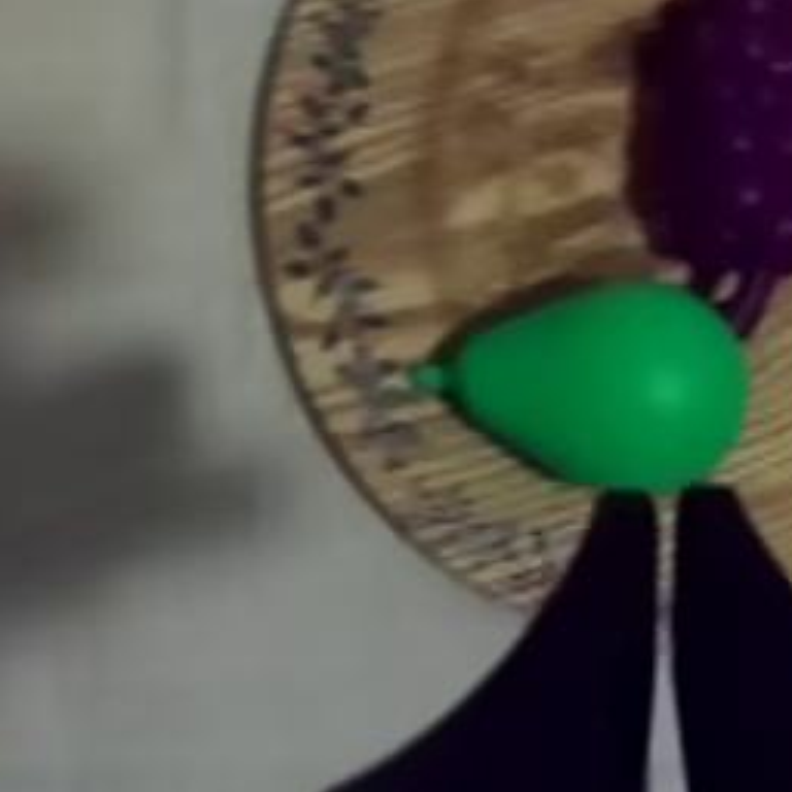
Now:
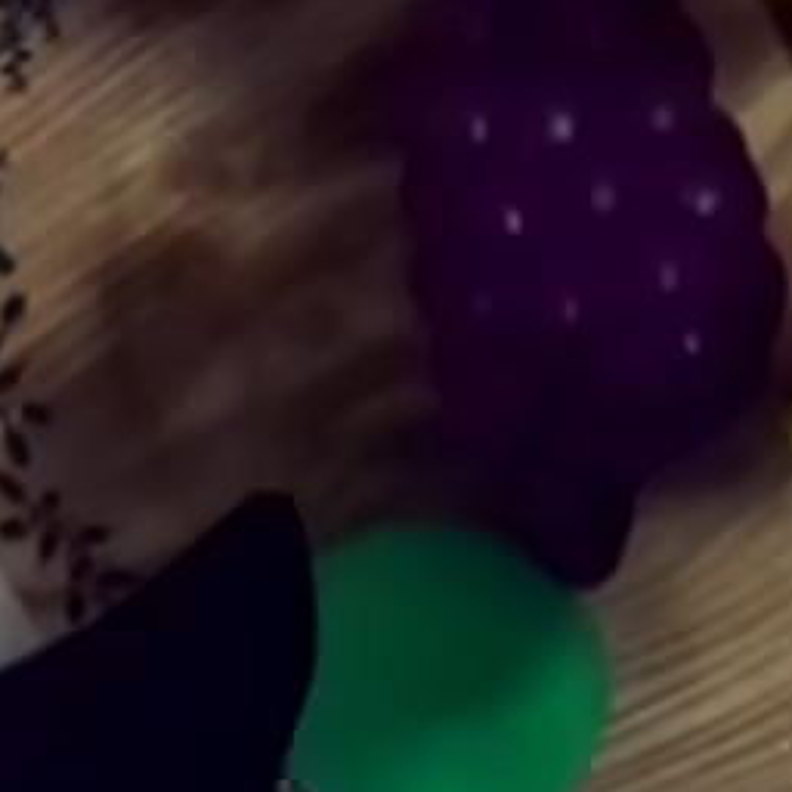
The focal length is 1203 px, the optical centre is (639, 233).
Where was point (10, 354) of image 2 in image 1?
[344, 143]
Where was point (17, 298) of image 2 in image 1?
[361, 106]
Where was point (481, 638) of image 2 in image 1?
[681, 349]
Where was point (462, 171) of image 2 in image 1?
[736, 72]
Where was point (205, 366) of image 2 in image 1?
[480, 185]
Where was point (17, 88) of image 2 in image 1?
out of view
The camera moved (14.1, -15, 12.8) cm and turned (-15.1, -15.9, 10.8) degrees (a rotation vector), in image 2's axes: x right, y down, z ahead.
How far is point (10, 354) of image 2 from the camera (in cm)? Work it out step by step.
Same point in image 1: (344, 143)
Lens distortion: too large to triangulate
Depth ≈ 25.0 cm
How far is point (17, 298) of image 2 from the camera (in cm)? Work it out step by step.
Same point in image 1: (361, 106)
Lens distortion: too large to triangulate
Depth ≈ 24.8 cm
